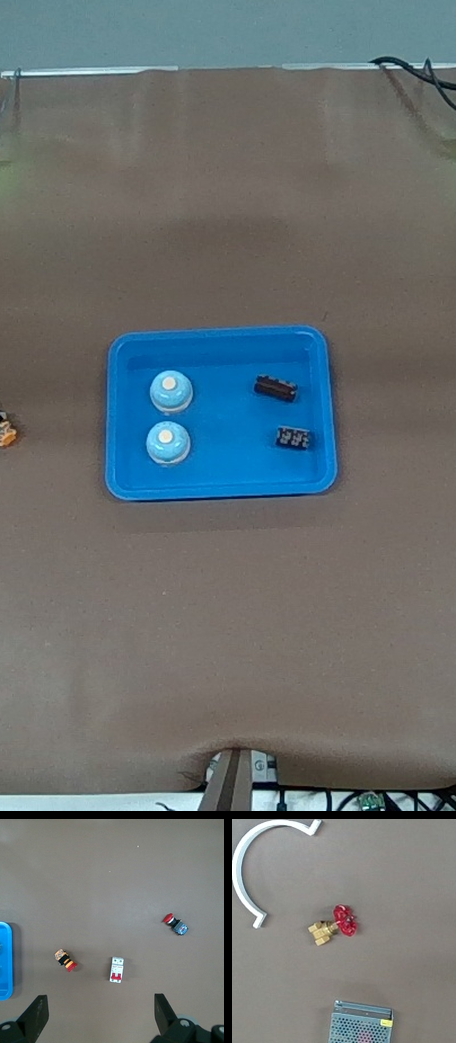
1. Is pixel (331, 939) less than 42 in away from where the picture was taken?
yes
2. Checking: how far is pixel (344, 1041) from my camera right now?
25 in
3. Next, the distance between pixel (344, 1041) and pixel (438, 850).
14 in
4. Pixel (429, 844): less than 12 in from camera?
no
